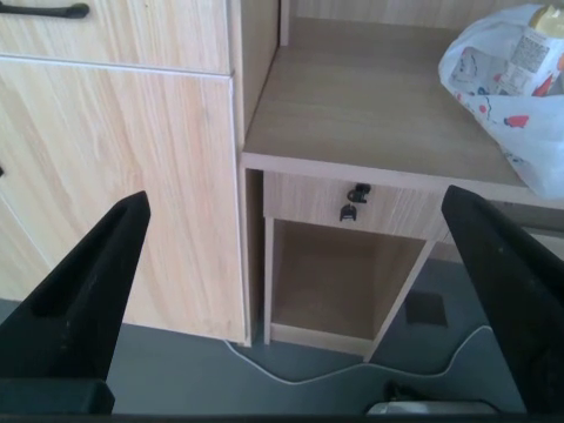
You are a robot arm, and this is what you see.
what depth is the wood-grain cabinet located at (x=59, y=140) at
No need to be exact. Approximately 532mm.
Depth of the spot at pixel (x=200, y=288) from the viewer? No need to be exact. Approximately 779mm.
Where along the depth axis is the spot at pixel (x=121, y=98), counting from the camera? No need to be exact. Approximately 472mm.
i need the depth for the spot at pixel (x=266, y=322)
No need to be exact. Approximately 918mm.
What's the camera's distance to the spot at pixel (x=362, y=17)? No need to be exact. Approximately 777mm.
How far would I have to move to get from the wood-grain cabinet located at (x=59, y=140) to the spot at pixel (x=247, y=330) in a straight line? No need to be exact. Approximately 591mm.
